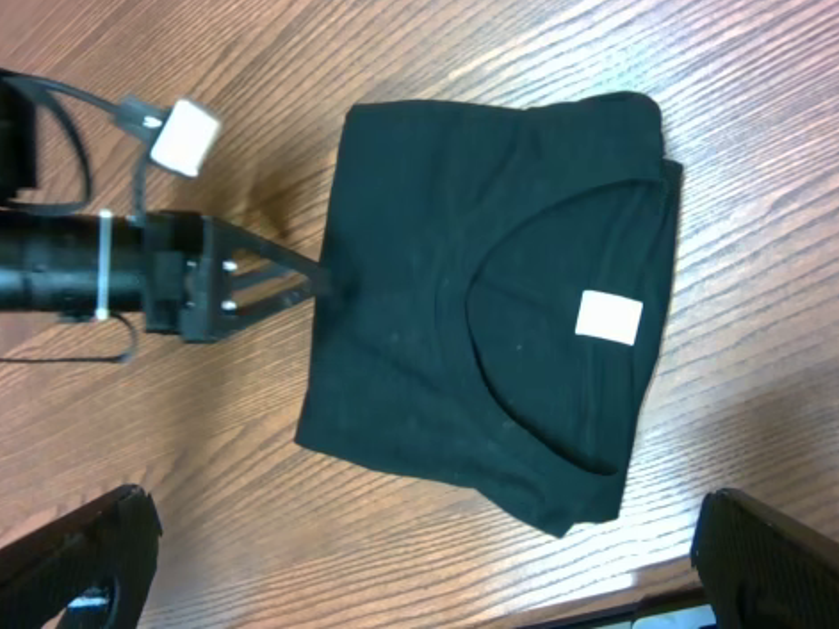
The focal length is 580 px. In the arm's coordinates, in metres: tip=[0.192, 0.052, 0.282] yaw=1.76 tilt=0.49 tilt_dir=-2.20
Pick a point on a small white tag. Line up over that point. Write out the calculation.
Small white tag: at (611, 310)
Going straight down, the gripper lands at: (581, 332)
Gap right in the picture ≈ 0.017 m
Gap up in the picture ≈ 0.014 m
Picture right, in the arm's axes = (cos(yaw), sin(yaw)) = (cos(1.76), sin(1.76)) = (-0.188, 0.982)
Picture up, in the arm's axes = (-sin(yaw), cos(yaw)) = (-0.982, -0.188)
Move = gap right × picture right + gap up × picture up = 0.017 × (-0.188, 0.982) + 0.014 × (-0.982, -0.188) = (-0.017, 0.014) m
Goal = tip + move = (0.192, 0.052) + (-0.017, 0.014) = (0.175, 0.066) m
Length of the move = √((-0.017)² + 0.014²) = 0.022 m
Lined up before moving (within 0.02 m)? 0.022 ≥ 0.02, so no
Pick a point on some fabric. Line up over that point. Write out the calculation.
Fabric: at (505, 209)
Going straight down, the gripper lands at: (581, 332)
Gap right in the picture ≈ -0.047 m
Gap up in the picture ≈ 0.074 m
Picture right, in the arm's axes = (cos(yaw), sin(yaw)) = (cos(1.76), sin(1.76)) = (-0.188, 0.982)
Picture up, in the arm's axes = (-sin(yaw), cos(yaw)) = (-0.982, -0.188)
Move = gap right × picture right + gap up × picture up = -0.047 × (-0.188, 0.982) + 0.074 × (-0.982, -0.188) = (-0.064, -0.060) m
Goal = tip + move = (0.192, 0.052) + (-0.064, -0.060) = (0.128, -0.008) m
Length of the move = √((-0.064)² + (-0.060)²) = 0.088 m
Lined up before moving (within 0.02 m)? 0.088 ≥ 0.02, so no
